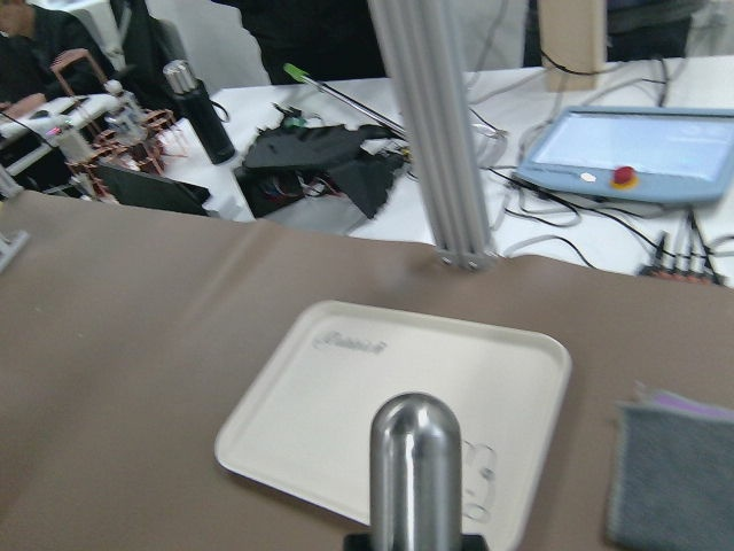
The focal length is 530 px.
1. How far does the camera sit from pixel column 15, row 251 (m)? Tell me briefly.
1.036m, roughly.
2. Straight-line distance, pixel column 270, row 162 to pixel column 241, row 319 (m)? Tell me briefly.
~0.361m
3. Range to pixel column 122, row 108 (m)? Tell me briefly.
Looks like 1.258m.
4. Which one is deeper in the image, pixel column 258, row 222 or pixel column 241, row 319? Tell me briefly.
Probably pixel column 258, row 222.
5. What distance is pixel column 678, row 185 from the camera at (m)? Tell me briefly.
Roughly 0.717m.
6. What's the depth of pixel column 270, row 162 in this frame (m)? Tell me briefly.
I'd estimate 0.938m.
